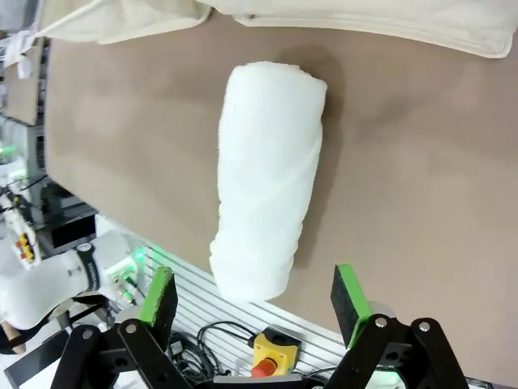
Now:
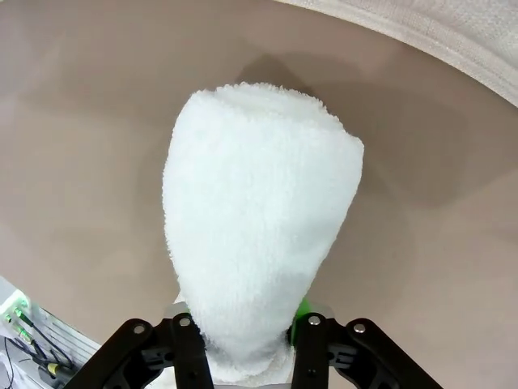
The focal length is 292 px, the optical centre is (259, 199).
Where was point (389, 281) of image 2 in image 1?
[366, 195]
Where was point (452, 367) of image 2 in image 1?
[451, 301]
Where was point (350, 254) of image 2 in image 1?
[335, 174]
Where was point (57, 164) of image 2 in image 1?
[170, 136]
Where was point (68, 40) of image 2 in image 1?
[176, 65]
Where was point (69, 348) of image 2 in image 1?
hidden
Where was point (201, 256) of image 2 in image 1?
[225, 135]
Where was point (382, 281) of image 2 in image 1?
[361, 195]
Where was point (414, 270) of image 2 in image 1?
[383, 185]
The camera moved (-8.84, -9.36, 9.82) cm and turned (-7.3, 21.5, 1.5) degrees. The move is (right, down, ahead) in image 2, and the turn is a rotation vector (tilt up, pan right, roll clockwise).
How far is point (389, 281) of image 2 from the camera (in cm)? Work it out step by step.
In image 1: (366, 195)
Lens distortion: too large to triangulate
Depth ~ 17.5 cm
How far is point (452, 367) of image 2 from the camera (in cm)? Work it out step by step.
In image 1: (451, 301)
Lens distortion: too large to triangulate
Depth ~ 19.6 cm
